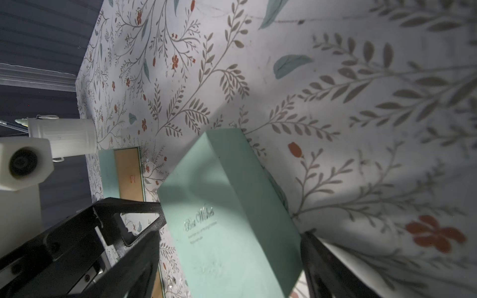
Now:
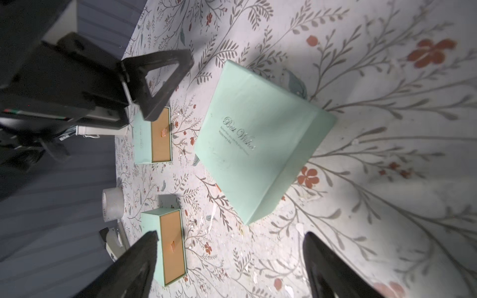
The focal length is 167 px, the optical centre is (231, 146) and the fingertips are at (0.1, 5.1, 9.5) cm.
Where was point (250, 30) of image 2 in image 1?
[223, 99]
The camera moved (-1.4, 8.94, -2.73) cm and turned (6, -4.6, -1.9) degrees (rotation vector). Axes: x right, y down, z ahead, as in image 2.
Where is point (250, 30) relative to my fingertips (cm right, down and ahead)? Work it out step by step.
Match in image 1: (223, 99)
Lens distortion: small
Corrected for the turn = (223, 99) rotated by (-6, 4.6, 1.9) degrees = (238, 117)
Parallax in y = 117 - 30 = 87 px
Pixels from centre = 117 - 146 = -29 px
Depth = (focal length × move down - pixels from centre × move ahead) / parallax = (167 × 8.94 - (-29) × (-2.73)) / 87 = (1492.98 - 79.17) / 87 = 1413.81 / 87 = 16.3 cm
Right of the camera ≈ 1.9 cm
Down from the camera ≈ -10.6 cm
From the fingertips = (right, down, depth) - fingertips = (1.9, -10.6, 16.3) - (0.1, 5.1, 9.5) = (1.8, -15.7, 6.8) cm
If I closed now, would that point be between the fingertips? no
